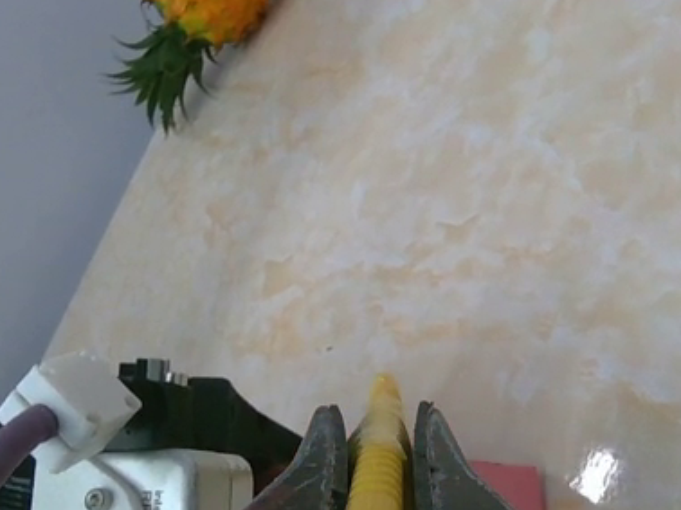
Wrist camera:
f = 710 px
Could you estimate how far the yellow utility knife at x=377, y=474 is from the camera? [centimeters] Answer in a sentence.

The range from the camera to the yellow utility knife at x=377, y=474 is 10.7 centimeters.

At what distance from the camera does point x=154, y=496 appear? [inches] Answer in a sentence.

Measured from the camera, point x=154, y=496 is 6.0 inches away.

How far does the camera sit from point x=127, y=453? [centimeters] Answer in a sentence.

Relative to the camera, point x=127, y=453 sits at a depth of 16.0 centimeters.

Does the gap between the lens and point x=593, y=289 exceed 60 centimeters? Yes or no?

no

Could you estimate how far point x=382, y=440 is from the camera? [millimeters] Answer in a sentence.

Looking through the camera, point x=382, y=440 is about 125 millimeters away.

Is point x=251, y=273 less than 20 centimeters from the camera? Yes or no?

no

